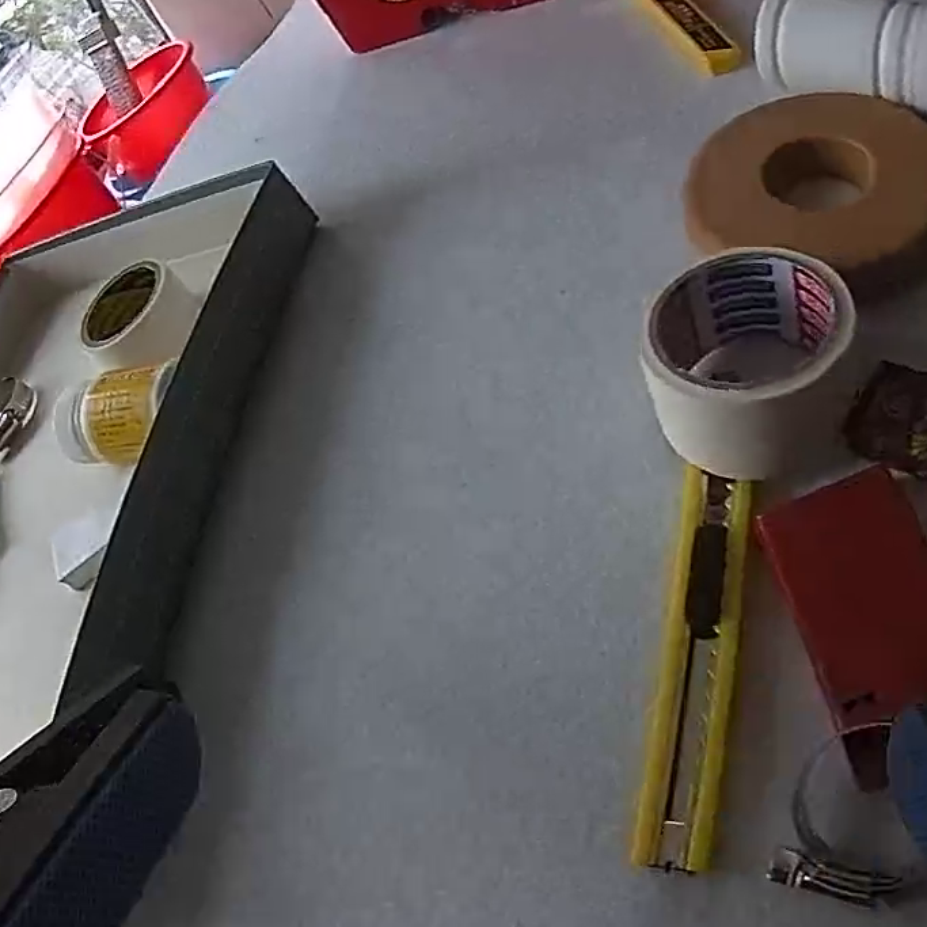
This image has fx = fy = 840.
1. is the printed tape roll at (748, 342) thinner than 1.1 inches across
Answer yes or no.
No.
